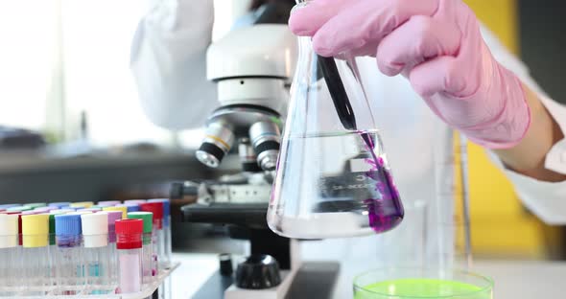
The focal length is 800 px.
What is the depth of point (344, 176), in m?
0.520
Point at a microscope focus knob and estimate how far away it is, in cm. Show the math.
Position in the image: (258, 272)
Endpoints: (236, 276), (278, 269)
Span in the image = √((278 − 236)² + (276 − 269)²) = 43 px
Physical span ≈ 3.4 cm
Depth = focal length × physical span ÷ span in the image = 800 × 3.4 ÷ 43 = 63.3 cm
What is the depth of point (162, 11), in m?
0.755
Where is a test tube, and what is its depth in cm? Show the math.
Position in the image: (97, 253)
Endpoints: (94, 214), (100, 293)
Span in the image = √((100 − 94)² + (293 − 214)²) = 79 px
Physical span ≈ 5.7 cm
Depth = focal length × physical span ÷ span in the image = 800 × 5.7 ÷ 79 = 57.7 cm
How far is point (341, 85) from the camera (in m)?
0.547
